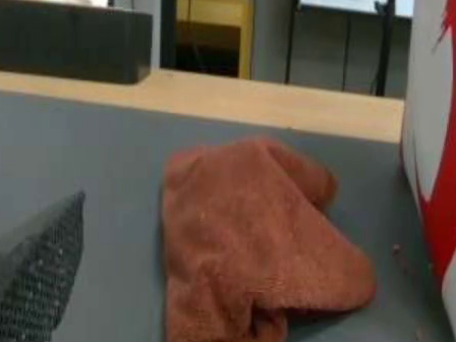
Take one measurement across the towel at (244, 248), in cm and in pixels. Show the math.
True size ≈ 9.9 cm
Edge pixels: (165, 251), (353, 245)
Apparent size = √((353 - 165)² + (251 - 245)²) = 188 px
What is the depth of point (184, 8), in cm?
224.7
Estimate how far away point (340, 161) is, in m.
0.490
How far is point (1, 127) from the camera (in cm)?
48.6
